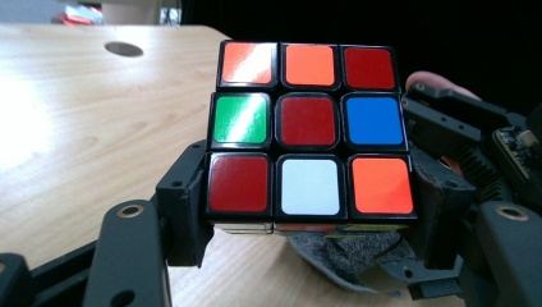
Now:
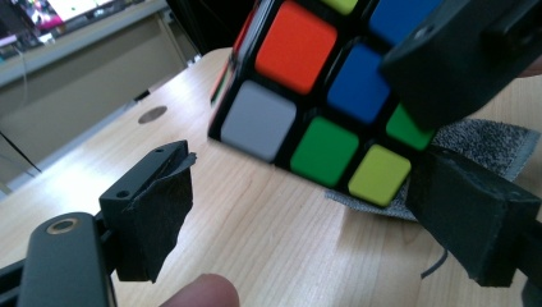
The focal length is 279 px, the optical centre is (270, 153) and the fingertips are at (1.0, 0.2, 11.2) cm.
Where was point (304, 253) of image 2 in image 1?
[237, 268]
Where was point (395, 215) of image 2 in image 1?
[318, 266]
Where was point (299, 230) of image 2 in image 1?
[239, 245]
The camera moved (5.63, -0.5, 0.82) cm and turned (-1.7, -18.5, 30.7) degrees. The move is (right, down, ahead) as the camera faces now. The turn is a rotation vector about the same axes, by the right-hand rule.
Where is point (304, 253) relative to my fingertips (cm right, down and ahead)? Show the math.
Match in image 1: (237, 268)
Lens distortion: small
Without the rotation = (237, 268) rotated by (1.7, 18.5, -30.7) degrees = (388, 241)
Parallax in x = 388 - 304 = 84 px
Pixels from centre = 388 - 270 = 118 px
Depth = (focal length * move right - pixels from centre * move ahead) / parallax = (279 * 5.63 - 118 * 0.82) / 84 = (1570.77 - 96.76) / 84 = 1474.01 / 84 = 17.5 cm
Right of the camera = (x - centre x) * depth / focal length = (304 - 270) * 17.5 / 279 = 2.1 cm
Down from the camera = (y - centre y) * depth / focal length = (253 - 153) * 17.5 / 279 = 6.3 cm
From the fingertips = (right, down, depth) - fingertips = (2.1, 6.3, 17.5) - (1.0, 0.2, 11.2) = (1.1, 6.1, 6.3) cm
Is that point where the fingertips would close? no
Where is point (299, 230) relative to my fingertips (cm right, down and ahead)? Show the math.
Match in image 1: (239, 245)
Lens distortion: small
Without the rotation = (239, 245) rotated by (1.7, 18.5, -30.7) degrees = (377, 219)
Parallax in x = 377 - 299 = 78 px
Pixels from centre = 377 - 270 = 107 px
Depth = (focal length * move right - pixels from centre * move ahead) / parallax = (279 * 5.63 - 107 * 0.82) / 78 = (1570.77 - 87.74) / 78 = 1483.03 / 78 = 19.0 cm
Right of the camera = (x - centre x) * depth / focal length = (299 - 270) * 19.0 / 279 = 2.0 cm
Down from the camera = (y - centre y) * depth / focal length = (230 - 153) * 19.0 / 279 = 5.2 cm
From the fingertips = (right, down, depth) - fingertips = (2.0, 5.2, 19.0) - (1.0, 0.2, 11.2) = (1.0, 5.0, 7.8) cm
Is that point where the fingertips would close? no
